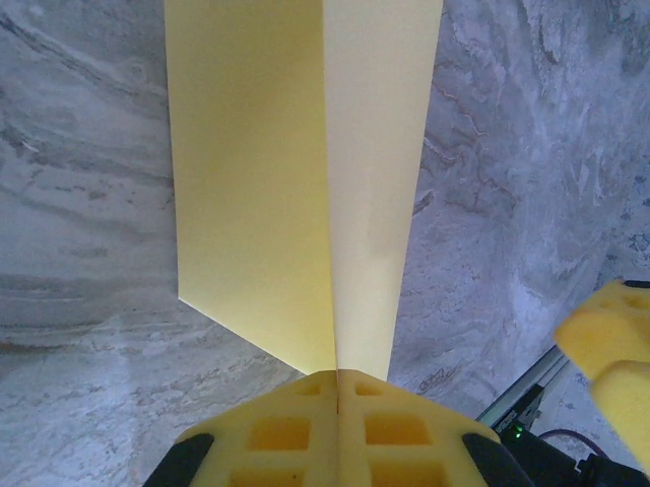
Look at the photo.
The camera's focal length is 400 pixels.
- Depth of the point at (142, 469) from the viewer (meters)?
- In camera coordinates, the point at (142, 469) has a depth of 0.110 m.
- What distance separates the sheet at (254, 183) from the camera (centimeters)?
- The camera sees the sheet at (254, 183) at a depth of 8.5 cm.
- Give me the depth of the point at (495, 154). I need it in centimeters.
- Seen from the camera, the point at (495, 154) lies at a depth of 19.9 cm.
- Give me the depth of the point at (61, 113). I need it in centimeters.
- The distance between the lens and the point at (61, 113) is 7.2 cm.
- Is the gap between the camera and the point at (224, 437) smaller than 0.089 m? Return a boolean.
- true
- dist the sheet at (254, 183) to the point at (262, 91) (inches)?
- distance from the sheet at (254, 183) to the point at (262, 91) is roughly 0.7 in
